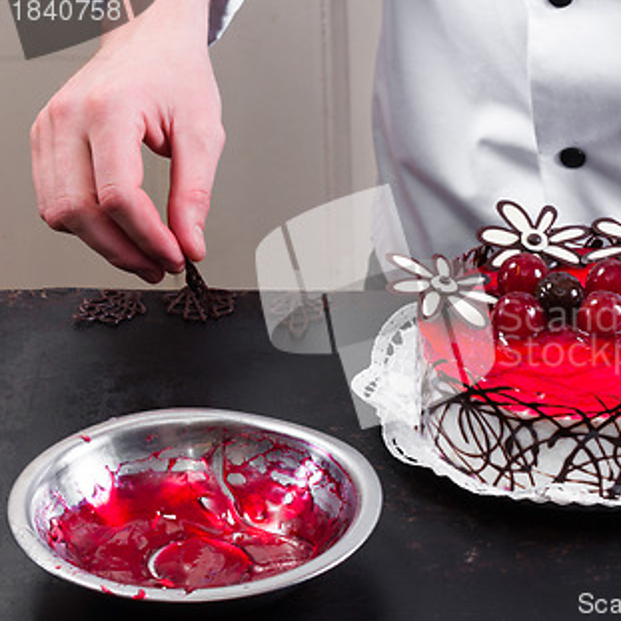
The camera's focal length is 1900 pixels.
How far into the scene is the metal bowl, counting from the camera in centimetres? Around 116 centimeters
What is the true length of the metal bowl, not its size in pixels in centimetres? Around 22 centimeters
For this image, determine the depth of the cake with red glaze at x=596, y=354. Use centimetres. Around 118 centimeters
